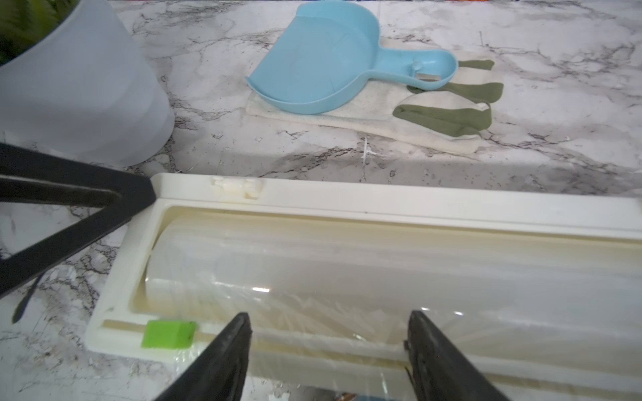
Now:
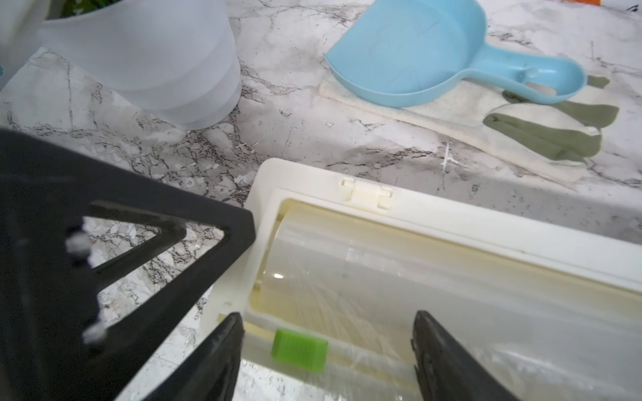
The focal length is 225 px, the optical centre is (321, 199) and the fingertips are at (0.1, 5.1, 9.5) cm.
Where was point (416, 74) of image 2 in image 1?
[331, 82]
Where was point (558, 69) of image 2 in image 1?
[437, 59]
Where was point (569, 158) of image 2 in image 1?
[467, 133]
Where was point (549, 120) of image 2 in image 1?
[447, 103]
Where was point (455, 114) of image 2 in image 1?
[369, 111]
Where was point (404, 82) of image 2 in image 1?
[321, 90]
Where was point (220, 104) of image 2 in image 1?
[151, 137]
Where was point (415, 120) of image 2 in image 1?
[333, 122]
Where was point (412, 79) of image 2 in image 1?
[328, 87]
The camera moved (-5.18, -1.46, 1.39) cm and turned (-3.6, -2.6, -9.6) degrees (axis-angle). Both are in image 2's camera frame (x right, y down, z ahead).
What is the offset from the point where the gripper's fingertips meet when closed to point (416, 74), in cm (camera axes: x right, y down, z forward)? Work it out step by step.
Match in image 1: (331, 82)
Lens distortion: small
Without the rotation = (331, 82) rotated by (3.6, 2.6, 9.6) degrees = (363, 67)
Parallax in x = 363 - 416 = -53 px
Pixels from centre = 363 - 321 = 42 px
Depth = (focal length * move right - pixels from centre * move ahead) / parallax = (225 * (-5.18) - 42 * 1.39) / (-53) = (-1165.5 - 58.38) / (-53) = -1223.88 / (-53) = 23.1 cm
Right of the camera: about 9.8 cm
Down from the camera: about -11.9 cm
From the fingertips = (right, down, depth) - fingertips = (9.8, -11.9, 23.1) - (0.1, 5.1, 9.5) = (9.7, -17.0, 13.6) cm
Would the fingertips close on that exact spot? no
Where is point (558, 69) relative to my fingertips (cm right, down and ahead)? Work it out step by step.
Match in image 1: (437, 59)
Lens distortion: small
Without the rotation = (437, 59) rotated by (3.6, 2.6, 9.6) degrees = (480, 58)
Parallax in x = 480 - 558 = -78 px
Pixels from centre = 480 - 321 = 159 px
Depth = (focal length * move right - pixels from centre * move ahead) / parallax = (225 * (-5.18) - 159 * 1.39) / (-78) = (-1165.5 - 221.01) / (-78) = -1386.51 / (-78) = 17.8 cm
Right of the camera: about 18.8 cm
Down from the camera: about -9.6 cm
From the fingertips = (right, down, depth) - fingertips = (18.8, -9.6, 17.8) - (0.1, 5.1, 9.5) = (18.7, -14.7, 8.3) cm
Would the fingertips close on that exact spot? no
